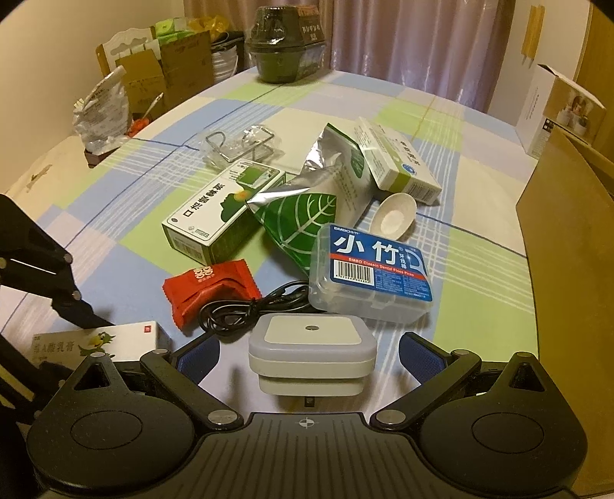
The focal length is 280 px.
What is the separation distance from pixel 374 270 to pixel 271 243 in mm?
101

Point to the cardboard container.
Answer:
[568,238]

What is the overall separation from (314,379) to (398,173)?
0.657 ft

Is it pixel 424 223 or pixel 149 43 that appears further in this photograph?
pixel 149 43

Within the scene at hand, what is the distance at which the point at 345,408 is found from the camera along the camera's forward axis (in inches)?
6.38

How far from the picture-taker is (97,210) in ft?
0.892

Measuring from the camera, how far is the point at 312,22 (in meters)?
0.435

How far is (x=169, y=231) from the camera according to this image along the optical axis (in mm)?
217

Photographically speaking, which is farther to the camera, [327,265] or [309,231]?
[309,231]

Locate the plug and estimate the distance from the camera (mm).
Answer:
(311, 353), 124 mm

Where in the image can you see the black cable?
[246, 307]

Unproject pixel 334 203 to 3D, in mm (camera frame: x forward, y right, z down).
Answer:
(224, 23, -49)

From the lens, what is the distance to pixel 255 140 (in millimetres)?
304

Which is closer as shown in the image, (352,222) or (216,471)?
(216,471)

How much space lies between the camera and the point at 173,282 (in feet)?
0.651

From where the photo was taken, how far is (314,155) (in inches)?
11.29

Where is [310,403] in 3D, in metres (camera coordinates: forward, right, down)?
(0.154, 0.003, 0.080)

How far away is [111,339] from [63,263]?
0.205 ft

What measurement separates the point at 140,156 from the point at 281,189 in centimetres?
27.0

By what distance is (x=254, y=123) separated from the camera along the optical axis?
389 millimetres
